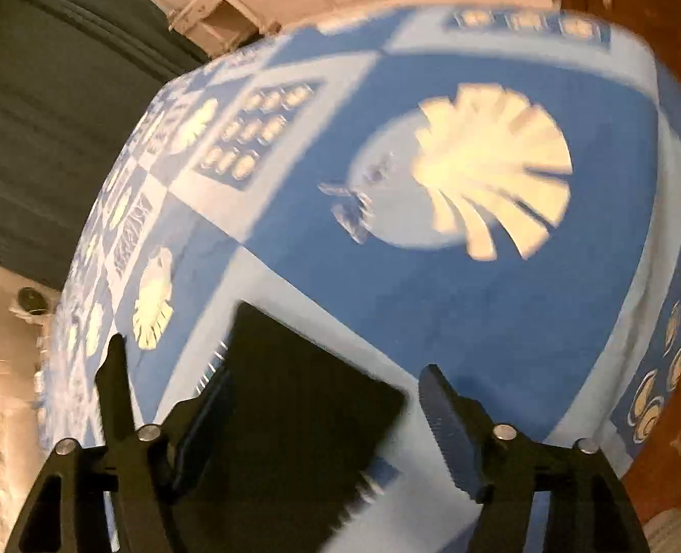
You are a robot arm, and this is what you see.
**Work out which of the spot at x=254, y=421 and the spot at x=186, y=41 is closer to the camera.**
spot at x=254, y=421

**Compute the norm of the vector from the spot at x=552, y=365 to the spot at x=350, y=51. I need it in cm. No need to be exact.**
31

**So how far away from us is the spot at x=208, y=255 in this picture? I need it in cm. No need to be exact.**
26

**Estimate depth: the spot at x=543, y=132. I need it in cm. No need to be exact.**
13

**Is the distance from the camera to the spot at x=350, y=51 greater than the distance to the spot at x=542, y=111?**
yes

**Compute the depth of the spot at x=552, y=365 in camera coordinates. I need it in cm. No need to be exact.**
10

